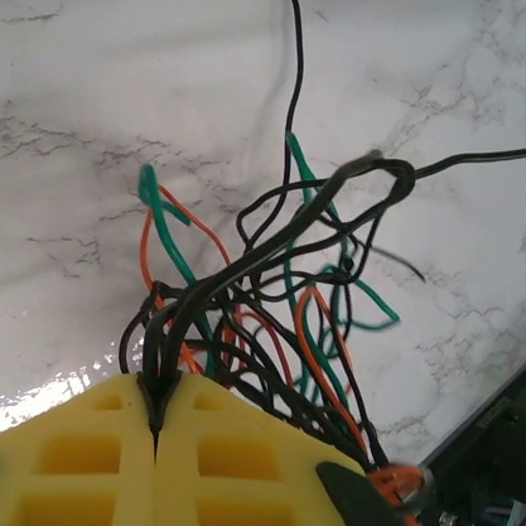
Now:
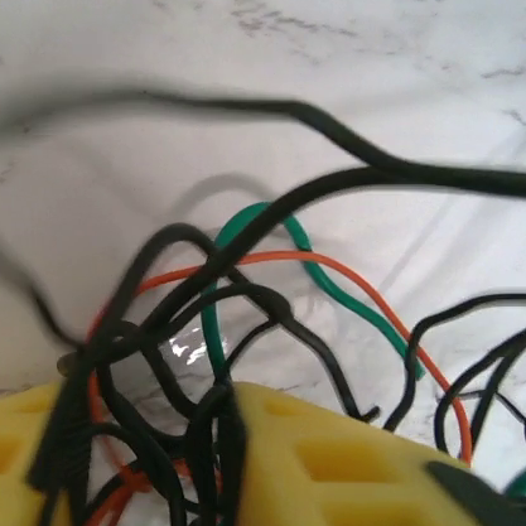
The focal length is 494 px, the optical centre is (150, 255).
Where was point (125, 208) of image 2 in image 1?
[117, 38]
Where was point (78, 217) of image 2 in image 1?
[94, 39]
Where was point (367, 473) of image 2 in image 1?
on the gripper
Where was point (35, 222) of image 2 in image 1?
[74, 39]
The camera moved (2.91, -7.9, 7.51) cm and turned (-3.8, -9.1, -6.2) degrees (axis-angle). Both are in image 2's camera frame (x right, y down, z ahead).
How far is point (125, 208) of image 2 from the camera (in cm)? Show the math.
Match in image 1: (117, 38)
Lens distortion: small
Corrected for the turn = (117, 38) rotated by (3.8, 9.1, 6.2) degrees = (222, -2)
Shift in y = -2 - 208 = -210 px
Pixels from centre = -2 - 255 = -257 px
Depth = (focal length × move down - pixels from centre × move ahead) / shift = (494 × (-7.9) - (-257) × 7.51) / (-210) = (-3902.6 - (-1930.07)) / (-210) = -1972.53 / (-210) = 9.4 cm
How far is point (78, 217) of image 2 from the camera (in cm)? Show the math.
Match in image 1: (94, 39)
Lens distortion: small
Corrected for the turn = (94, 39) rotated by (3.8, 9.1, 6.2) degrees = (198, -2)
Shift in y = -2 - 217 = -219 px
Pixels from centre = -2 - 255 = -257 px
Depth = (focal length × move down - pixels from centre × move ahead) / shift = (494 × (-7.9) - (-257) × 7.51) / (-219) = (-3902.6 - (-1930.07)) / (-219) = -1972.53 / (-219) = 9.0 cm
